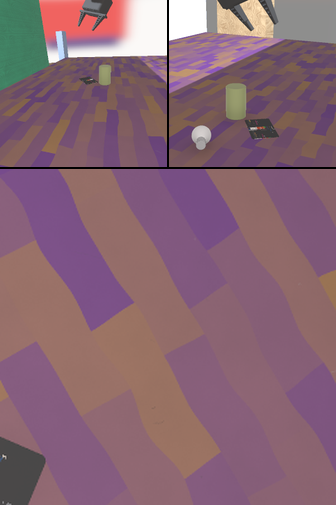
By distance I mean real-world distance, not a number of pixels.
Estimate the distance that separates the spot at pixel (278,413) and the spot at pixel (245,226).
105 mm
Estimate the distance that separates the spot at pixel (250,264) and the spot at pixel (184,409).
91 mm
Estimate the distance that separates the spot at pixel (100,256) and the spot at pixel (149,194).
46 mm
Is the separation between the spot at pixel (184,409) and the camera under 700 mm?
yes
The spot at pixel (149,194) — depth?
346 mm
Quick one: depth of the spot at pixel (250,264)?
362 mm
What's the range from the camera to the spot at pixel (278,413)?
352 mm
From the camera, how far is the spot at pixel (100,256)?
328 mm
